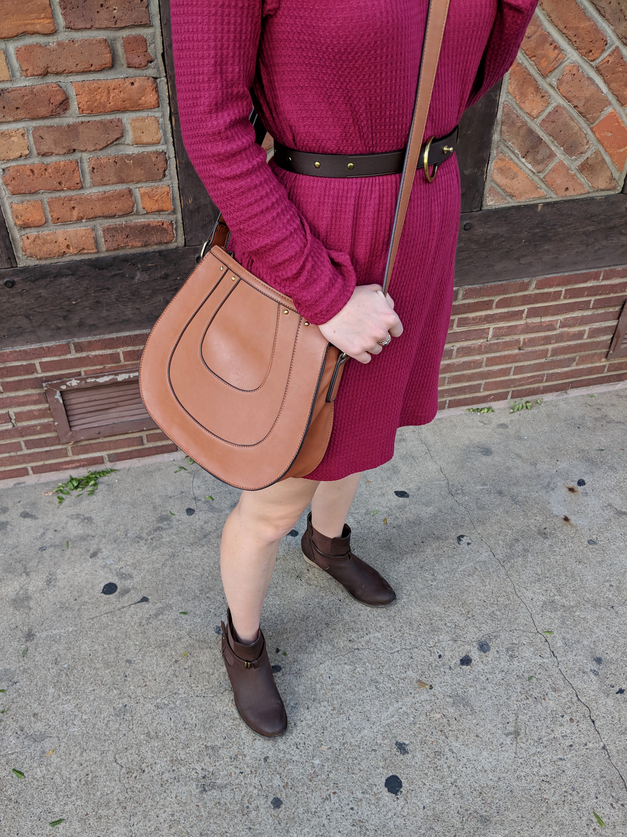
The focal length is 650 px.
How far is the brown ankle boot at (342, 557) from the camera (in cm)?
171.2
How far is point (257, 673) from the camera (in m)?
1.415
